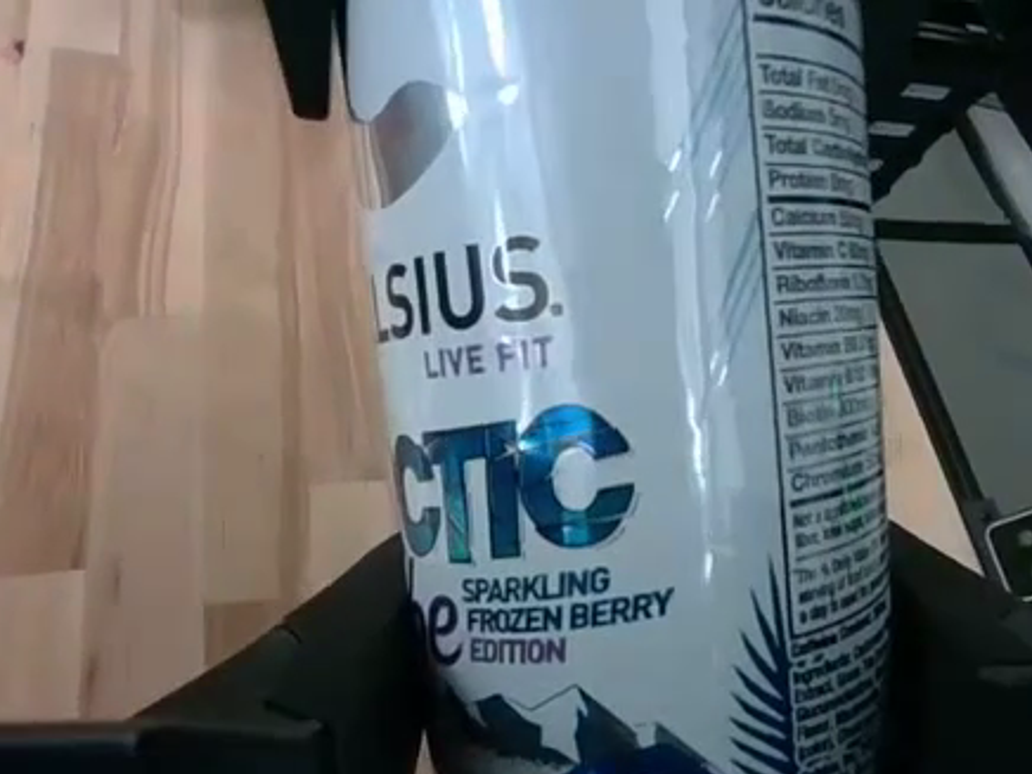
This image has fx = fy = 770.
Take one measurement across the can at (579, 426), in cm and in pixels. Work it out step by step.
Physical size ≈ 4.7 cm
Edges: (392, 435), (882, 412)
Apparent size = √((882 - 392)² + (435 - 412)²) = 491 px
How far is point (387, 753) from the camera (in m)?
0.067
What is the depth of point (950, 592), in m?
0.076
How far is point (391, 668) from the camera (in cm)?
6.7
